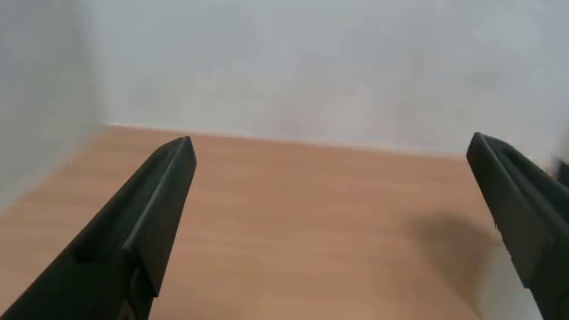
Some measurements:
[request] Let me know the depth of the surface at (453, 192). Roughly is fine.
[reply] Roughly 80 cm.
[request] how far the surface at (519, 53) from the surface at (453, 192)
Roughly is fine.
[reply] Roughly 36 cm.
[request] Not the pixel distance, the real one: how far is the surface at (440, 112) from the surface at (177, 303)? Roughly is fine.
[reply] Roughly 74 cm.
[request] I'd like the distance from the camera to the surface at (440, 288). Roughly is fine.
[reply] Roughly 56 cm.
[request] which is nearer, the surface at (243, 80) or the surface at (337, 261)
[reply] The surface at (337, 261).
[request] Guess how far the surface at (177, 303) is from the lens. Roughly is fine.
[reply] Roughly 52 cm.
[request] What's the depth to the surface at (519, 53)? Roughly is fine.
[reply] Roughly 82 cm.
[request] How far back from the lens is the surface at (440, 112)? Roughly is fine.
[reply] Roughly 92 cm.
